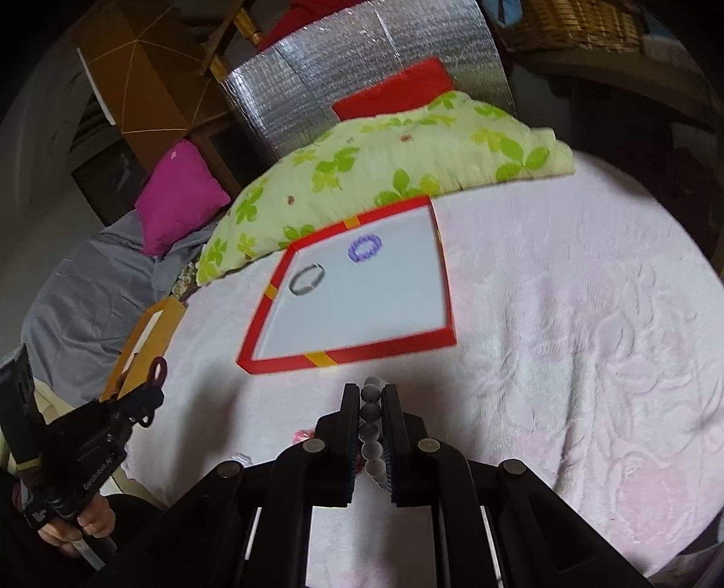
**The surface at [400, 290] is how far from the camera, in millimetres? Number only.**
322

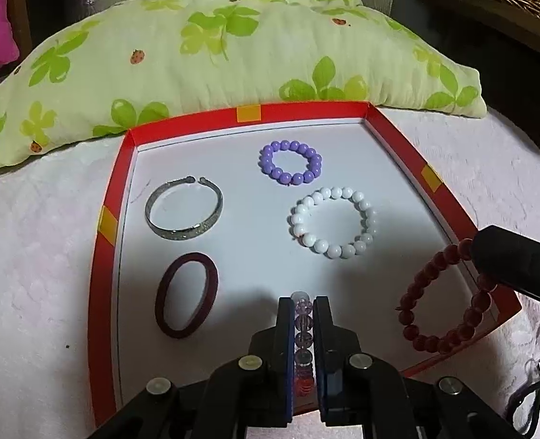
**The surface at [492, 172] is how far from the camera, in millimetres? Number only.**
293

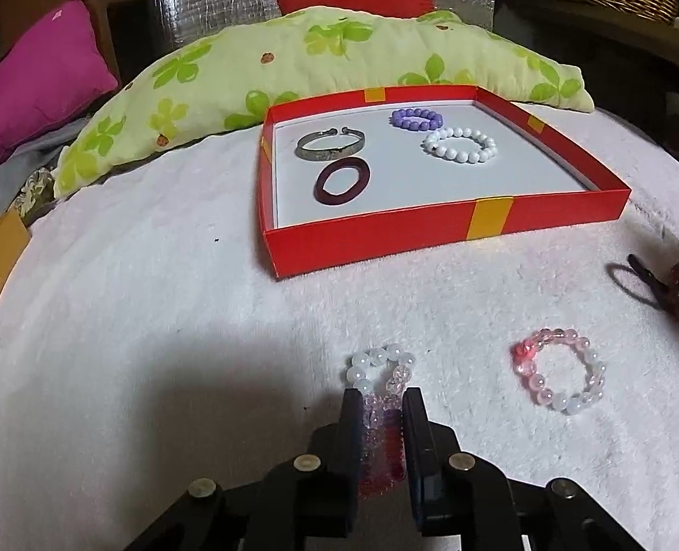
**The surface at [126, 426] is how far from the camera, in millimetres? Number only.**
134

